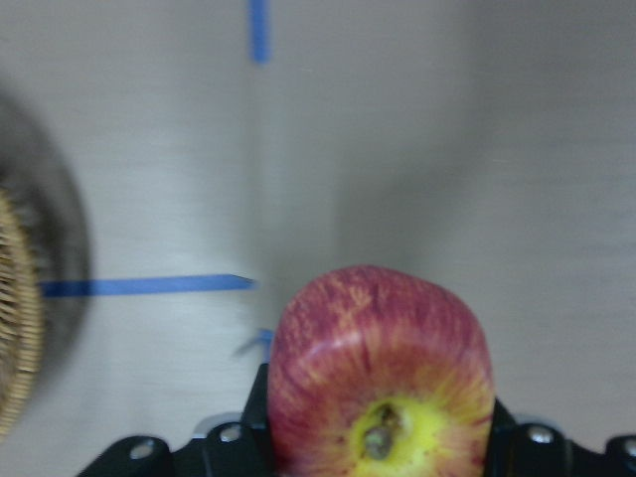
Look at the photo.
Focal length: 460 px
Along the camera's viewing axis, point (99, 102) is 24.3 cm out.
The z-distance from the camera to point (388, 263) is 25.9 cm.
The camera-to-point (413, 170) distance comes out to 24.8 cm.
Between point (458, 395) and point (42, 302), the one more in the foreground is point (458, 395).
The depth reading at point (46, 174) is 25.1 cm.
